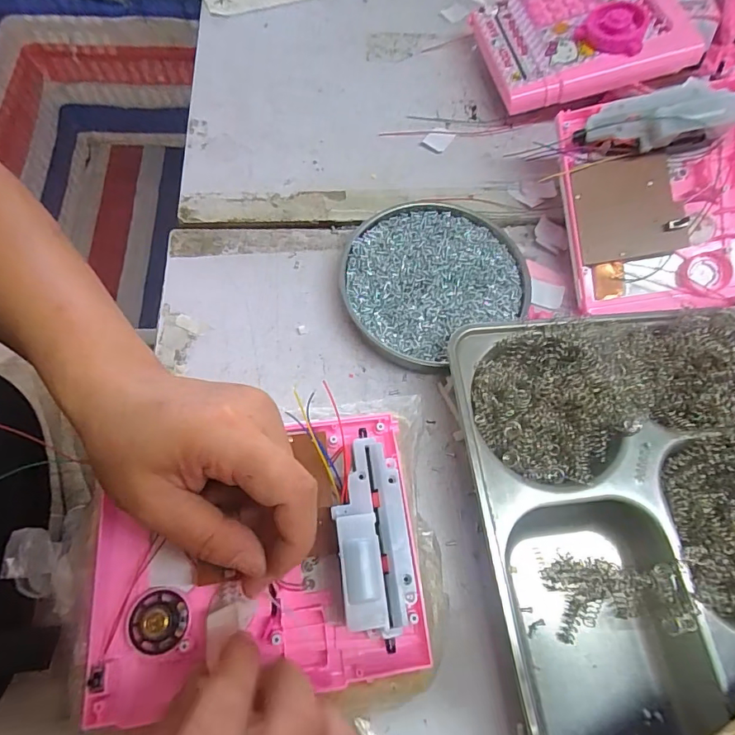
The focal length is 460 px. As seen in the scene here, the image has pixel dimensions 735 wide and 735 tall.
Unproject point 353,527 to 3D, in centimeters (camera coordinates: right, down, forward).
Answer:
(-0.7, 7.7, 22.4)

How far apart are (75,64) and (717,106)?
4.154 feet

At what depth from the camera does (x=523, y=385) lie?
290 mm

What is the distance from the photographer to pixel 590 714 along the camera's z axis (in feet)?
0.833

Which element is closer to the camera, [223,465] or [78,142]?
[223,465]

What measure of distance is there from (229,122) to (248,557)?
1.213 feet

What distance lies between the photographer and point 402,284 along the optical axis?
0.346 metres

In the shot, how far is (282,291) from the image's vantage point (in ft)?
1.150

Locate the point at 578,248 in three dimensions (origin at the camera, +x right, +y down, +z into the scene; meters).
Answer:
(0.160, -0.090, 0.351)

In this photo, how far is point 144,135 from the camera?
3.939ft

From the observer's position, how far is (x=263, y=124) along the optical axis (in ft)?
1.339

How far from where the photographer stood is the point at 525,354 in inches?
11.73

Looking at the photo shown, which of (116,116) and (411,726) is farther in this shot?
(116,116)

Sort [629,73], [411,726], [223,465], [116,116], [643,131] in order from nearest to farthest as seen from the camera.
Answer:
[223,465], [411,726], [643,131], [629,73], [116,116]

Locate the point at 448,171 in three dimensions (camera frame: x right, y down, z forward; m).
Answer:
(0.070, -0.169, 0.398)

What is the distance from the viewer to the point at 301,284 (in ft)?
1.160

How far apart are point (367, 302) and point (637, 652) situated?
0.898 ft

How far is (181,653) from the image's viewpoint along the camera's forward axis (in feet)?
0.760

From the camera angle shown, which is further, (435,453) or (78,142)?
(78,142)

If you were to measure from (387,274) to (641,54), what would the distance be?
0.285m

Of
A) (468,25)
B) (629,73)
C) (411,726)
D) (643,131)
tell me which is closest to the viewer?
(411,726)

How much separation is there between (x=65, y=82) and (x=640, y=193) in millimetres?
1286

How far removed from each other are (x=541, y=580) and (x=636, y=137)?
306 millimetres
